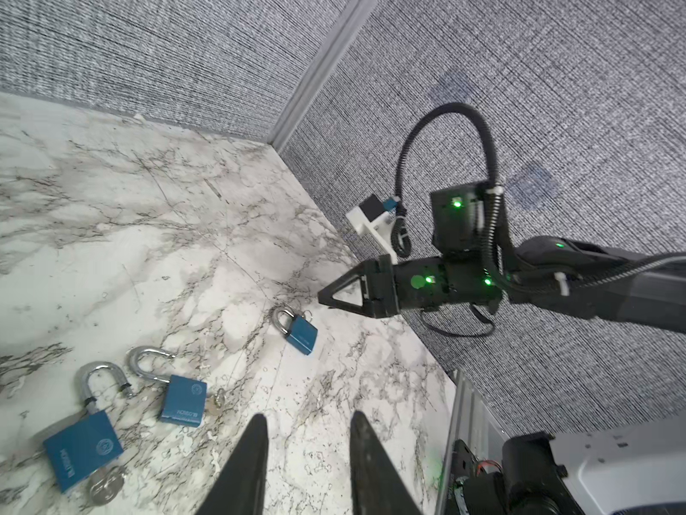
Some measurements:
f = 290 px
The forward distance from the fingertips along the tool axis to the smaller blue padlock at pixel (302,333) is 25.4 cm.
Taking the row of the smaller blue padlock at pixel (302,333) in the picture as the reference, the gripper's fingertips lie below it.
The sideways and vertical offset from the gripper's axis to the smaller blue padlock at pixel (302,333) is 0.3 cm left and 17.1 cm down.
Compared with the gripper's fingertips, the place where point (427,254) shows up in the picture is higher.
